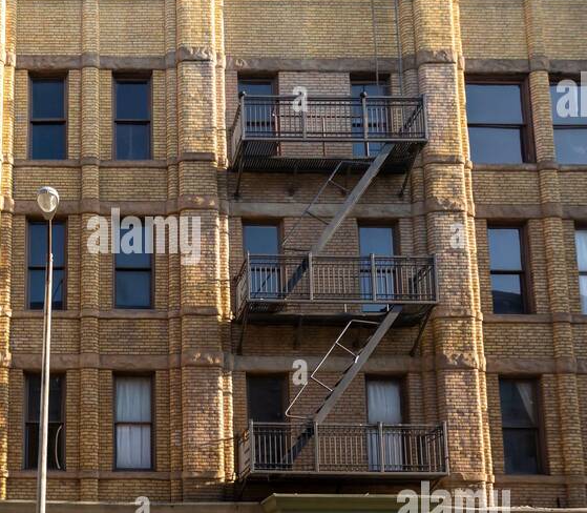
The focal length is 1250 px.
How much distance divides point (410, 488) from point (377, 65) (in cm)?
919

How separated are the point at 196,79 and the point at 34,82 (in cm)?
361

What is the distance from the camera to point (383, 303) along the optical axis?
25.6 meters

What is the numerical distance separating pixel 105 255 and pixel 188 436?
165 inches

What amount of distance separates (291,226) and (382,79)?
158 inches

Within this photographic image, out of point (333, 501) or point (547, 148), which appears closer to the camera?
point (333, 501)

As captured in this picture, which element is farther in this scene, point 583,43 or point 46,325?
point 583,43

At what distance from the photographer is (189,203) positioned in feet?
85.9

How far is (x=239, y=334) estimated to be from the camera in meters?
25.8

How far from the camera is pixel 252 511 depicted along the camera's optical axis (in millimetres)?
24438

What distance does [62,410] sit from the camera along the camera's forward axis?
2522cm

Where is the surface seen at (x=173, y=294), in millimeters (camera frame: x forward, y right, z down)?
(25847, -2474, 792)

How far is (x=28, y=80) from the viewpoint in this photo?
26.9 m

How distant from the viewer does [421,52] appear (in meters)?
27.8

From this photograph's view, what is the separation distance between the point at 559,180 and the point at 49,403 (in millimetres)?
11954

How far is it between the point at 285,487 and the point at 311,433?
46.7 inches

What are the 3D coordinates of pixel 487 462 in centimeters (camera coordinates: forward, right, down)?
(2589, 390, 416)

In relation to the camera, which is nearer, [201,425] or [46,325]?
[46,325]

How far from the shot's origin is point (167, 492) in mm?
24837

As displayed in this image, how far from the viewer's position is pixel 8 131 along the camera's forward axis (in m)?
26.3

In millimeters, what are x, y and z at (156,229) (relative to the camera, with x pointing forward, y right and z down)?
(26396, -2883, -570)
